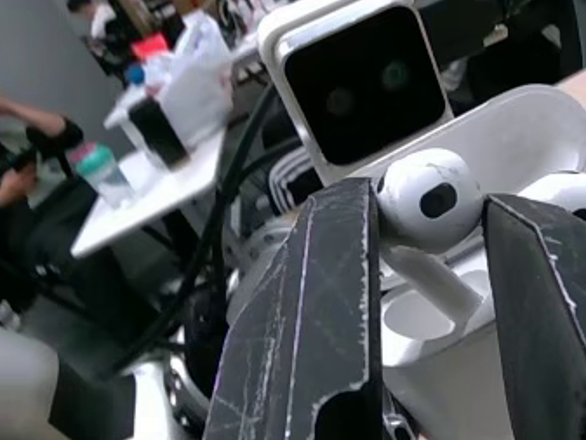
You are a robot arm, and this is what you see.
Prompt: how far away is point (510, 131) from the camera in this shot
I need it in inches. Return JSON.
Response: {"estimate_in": 7.5}

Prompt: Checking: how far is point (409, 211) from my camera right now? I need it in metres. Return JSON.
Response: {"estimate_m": 0.097}

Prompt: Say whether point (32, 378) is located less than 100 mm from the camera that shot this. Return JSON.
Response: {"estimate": false}

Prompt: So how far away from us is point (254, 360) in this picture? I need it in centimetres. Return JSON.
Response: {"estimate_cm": 6.5}

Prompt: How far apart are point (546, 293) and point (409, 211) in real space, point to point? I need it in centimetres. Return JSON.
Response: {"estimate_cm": 3.0}

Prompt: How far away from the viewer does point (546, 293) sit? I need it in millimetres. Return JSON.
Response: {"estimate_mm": 70}

